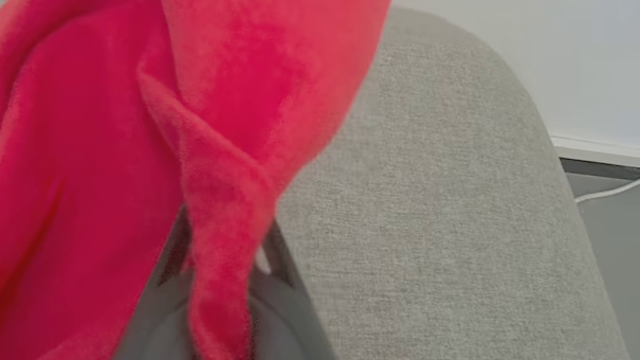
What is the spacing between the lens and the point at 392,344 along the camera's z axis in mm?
194

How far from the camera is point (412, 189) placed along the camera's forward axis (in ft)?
0.751

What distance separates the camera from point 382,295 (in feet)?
0.658

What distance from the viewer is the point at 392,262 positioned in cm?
20.9

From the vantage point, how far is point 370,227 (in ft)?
0.693
